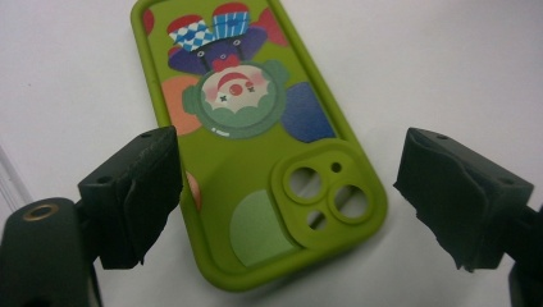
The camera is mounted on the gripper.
farther from camera: pixel (398, 45) or pixel (343, 127)? That's pixel (398, 45).
what depth is the green phone case located at (256, 154) at
(Unit: cm) Somewhere near 11.6 cm.
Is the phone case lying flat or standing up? The phone case is lying flat.
Can you measure the green phone case located at (256, 154) to pixel (503, 293)? (Unit: cm) roughly 10.8 cm
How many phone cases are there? There is one phone case.
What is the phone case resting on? A plain, whitish surface.
